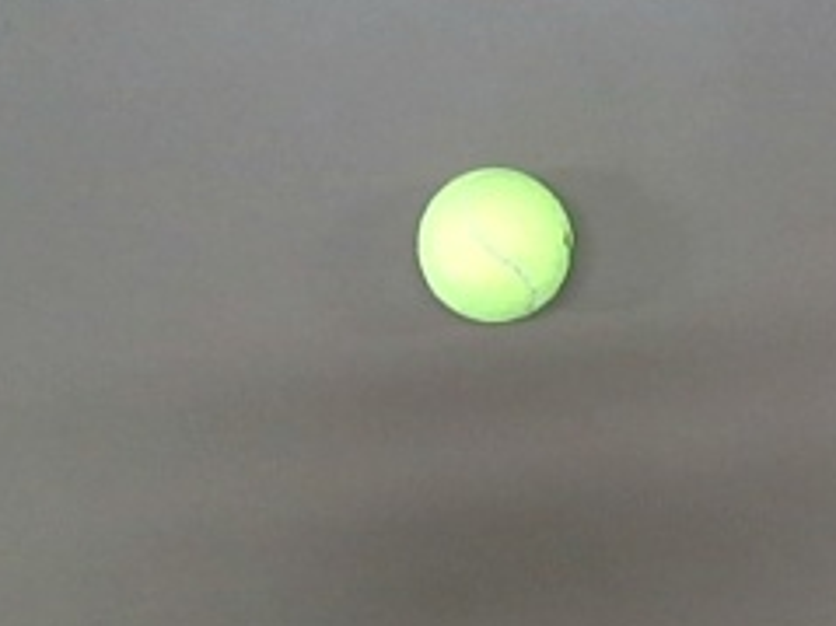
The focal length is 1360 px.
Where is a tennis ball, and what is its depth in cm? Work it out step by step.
Position in the image: (491, 232)
Opposite edges: (418, 244), (571, 244)
Span in the image = 571 - 418 = 153 px
Real span ~ 6.4 cm
Depth = focal length * real span / span in the image = 1360 * 6.4 / 153 = 56.9 cm
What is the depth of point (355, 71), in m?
0.595
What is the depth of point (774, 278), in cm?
61.1
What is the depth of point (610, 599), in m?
0.635
